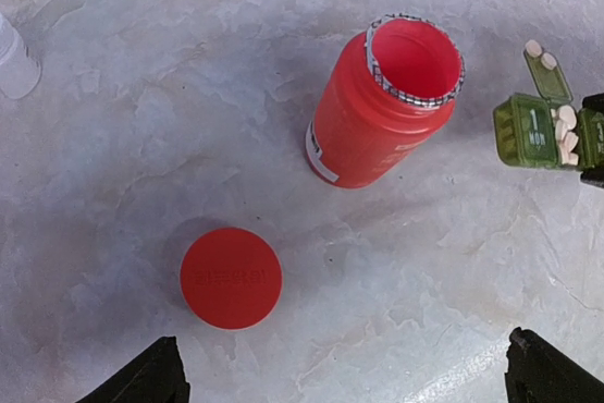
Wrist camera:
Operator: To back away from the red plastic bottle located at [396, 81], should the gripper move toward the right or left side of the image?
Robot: left
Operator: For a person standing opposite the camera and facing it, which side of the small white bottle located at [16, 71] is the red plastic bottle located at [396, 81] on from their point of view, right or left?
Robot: left
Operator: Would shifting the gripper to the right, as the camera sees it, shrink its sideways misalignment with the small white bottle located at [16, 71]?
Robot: no
